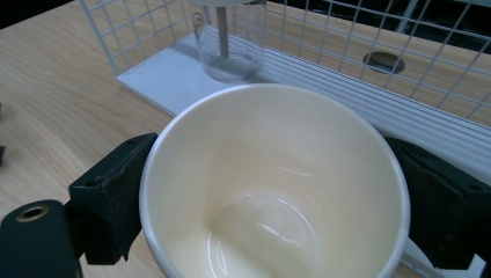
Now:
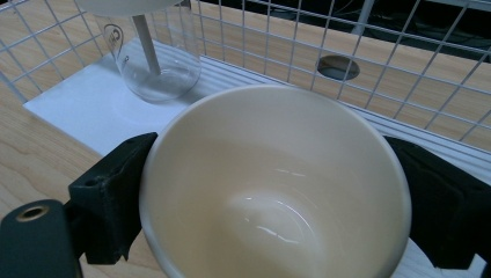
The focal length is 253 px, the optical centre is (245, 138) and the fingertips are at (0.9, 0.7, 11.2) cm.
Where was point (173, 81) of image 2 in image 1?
[238, 65]
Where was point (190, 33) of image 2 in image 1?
[257, 26]
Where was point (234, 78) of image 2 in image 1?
[291, 65]
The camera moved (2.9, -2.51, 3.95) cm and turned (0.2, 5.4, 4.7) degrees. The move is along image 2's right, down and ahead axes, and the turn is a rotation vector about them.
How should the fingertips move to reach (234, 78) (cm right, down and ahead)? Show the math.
Match in image 1: (291, 65)
Lens distortion: small
With the camera's turn undone = (291, 65) rotated by (-0.2, -5.4, -4.7) degrees = (261, 64)
Disparity in x = 261 - 234 = 27 px
Pixels from centre = 261 - 245 = 16 px
Depth = (focal length × move right - pixels from centre × move ahead) / disparity = (253 × 2.9 - 16 × 3.95) / 27 = (733.7 - 63.2) / 27 = 670.5 / 27 = 24.8 cm
Right of the camera = (x - centre x) × depth / focal length = (234 - 245) × 24.8 / 253 = -1.1 cm
Down from the camera = (y - centre y) × depth / focal length = (78 - 138) × 24.8 / 253 = -5.9 cm
From the fingertips = (right, down, depth) - fingertips = (-1.1, -5.9, 24.8) - (0.9, 0.7, 11.2) = (-2.0, -6.6, 13.6) cm
Would the fingertips close on that exact spot? no
